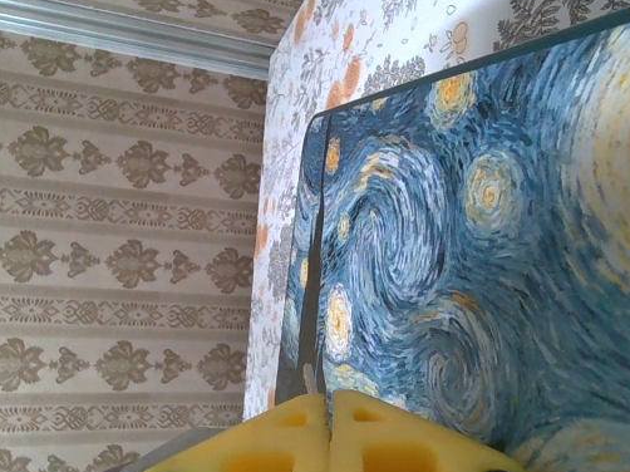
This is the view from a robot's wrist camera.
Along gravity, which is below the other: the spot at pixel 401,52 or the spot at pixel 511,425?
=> the spot at pixel 401,52
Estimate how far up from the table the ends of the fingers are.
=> 3.8 inches
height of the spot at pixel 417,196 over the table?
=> 2.9 inches
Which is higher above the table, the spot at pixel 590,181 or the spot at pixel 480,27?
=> the spot at pixel 590,181
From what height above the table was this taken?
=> 5.1 inches
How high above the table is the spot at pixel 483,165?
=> 2.9 inches
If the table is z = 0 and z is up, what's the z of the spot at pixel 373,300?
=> 3.0 inches
